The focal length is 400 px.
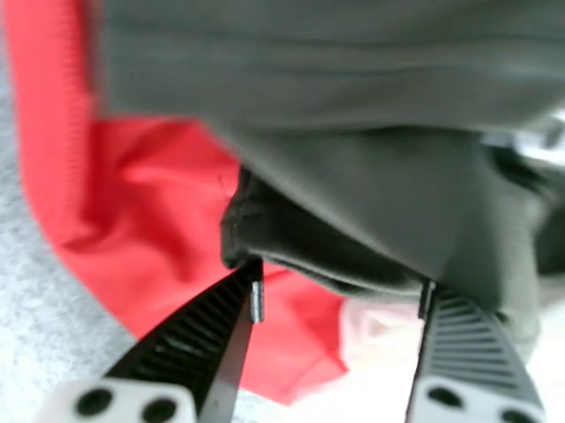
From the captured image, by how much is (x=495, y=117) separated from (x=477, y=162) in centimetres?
1.3

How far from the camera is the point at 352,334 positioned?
181 mm

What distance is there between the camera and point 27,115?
13.6 cm

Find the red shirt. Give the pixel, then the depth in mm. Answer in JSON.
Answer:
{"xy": [149, 212], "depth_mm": 159}

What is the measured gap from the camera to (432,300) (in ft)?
0.347

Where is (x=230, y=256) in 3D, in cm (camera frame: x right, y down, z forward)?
(-1.5, 1.6, 13.7)

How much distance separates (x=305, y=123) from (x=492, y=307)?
7.3 centimetres

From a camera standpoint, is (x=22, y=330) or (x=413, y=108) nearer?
(x=413, y=108)

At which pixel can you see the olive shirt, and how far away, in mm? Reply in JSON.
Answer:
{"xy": [354, 203], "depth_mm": 118}

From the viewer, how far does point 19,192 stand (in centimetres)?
16.5

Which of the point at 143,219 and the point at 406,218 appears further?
the point at 143,219

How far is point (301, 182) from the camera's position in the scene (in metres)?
0.121

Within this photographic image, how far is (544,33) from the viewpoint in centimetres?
10.7

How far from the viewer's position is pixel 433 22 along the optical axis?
0.111 m

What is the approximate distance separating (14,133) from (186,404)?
0.131m

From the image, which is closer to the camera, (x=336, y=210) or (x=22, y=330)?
(x=336, y=210)

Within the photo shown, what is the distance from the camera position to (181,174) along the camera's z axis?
0.481ft

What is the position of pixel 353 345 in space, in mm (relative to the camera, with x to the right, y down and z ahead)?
(36, 63, 185)

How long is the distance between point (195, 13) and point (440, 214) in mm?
92
